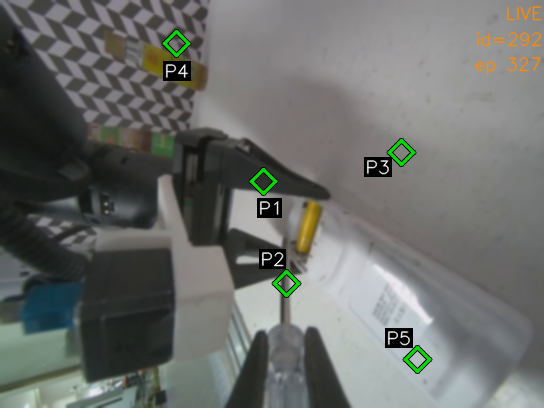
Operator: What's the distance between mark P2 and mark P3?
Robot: 96 millimeters
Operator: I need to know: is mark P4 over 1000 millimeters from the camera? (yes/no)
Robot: no
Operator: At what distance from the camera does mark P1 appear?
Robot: 139 millimeters
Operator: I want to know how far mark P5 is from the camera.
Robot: 114 millimeters
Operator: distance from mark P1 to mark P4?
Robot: 597 millimeters
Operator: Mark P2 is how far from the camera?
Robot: 124 millimeters
